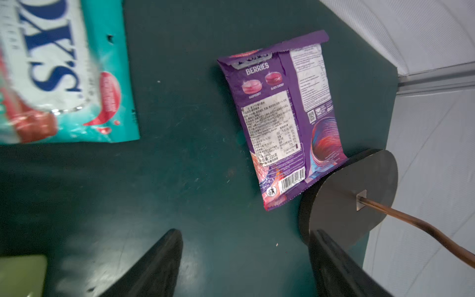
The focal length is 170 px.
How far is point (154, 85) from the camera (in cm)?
13.9
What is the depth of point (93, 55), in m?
0.11
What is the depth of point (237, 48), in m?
0.17
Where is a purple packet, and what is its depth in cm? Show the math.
Location: (283, 116)
Opposite edges: (271, 45), (315, 182)
Apparent span = √((315 − 271)² + (182 − 45)²) = 144 px
True span ≈ 15.4 cm
Depth = focal length × true span / apparent span = 170 × 15.4 / 144 = 18.2 cm
